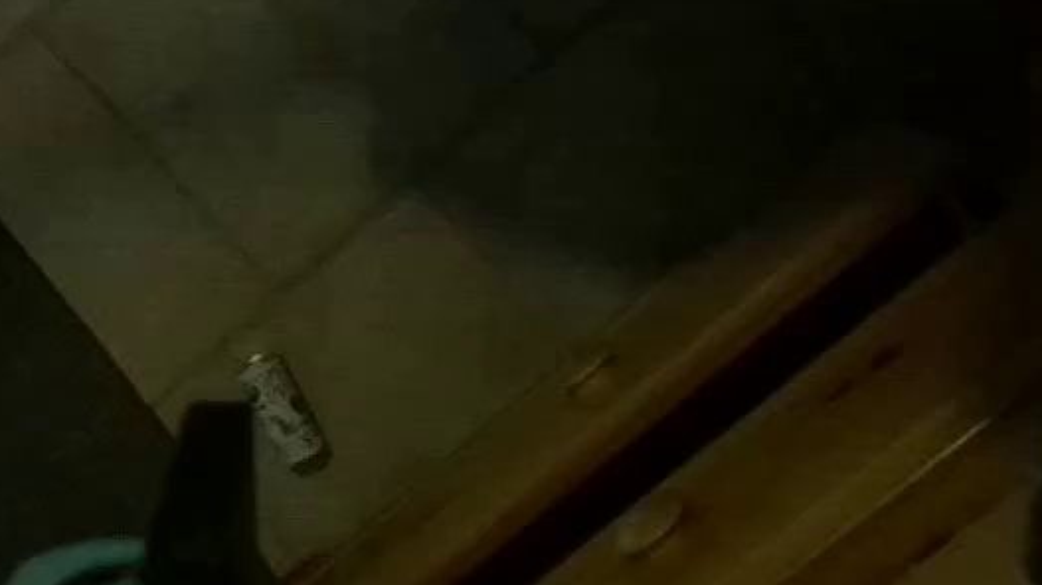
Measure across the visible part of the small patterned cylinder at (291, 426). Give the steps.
Actual span ≈ 11.5 cm
Edge pixels: (254, 352), (314, 472)
Span in the image = √((314 - 254)² + (472 - 352)²) = 134 px
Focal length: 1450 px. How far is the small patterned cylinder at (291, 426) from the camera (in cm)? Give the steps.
Distance = focal length · actual span / span in the image = 1450 · 11.5 / 134 = 124.4 cm
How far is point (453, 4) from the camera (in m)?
1.165
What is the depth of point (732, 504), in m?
0.740
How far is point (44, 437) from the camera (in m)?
1.255
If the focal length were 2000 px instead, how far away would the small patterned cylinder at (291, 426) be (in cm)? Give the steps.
Distance = focal length · actual span / span in the image = 2000 · 11.5 / 134 = 171.6 cm
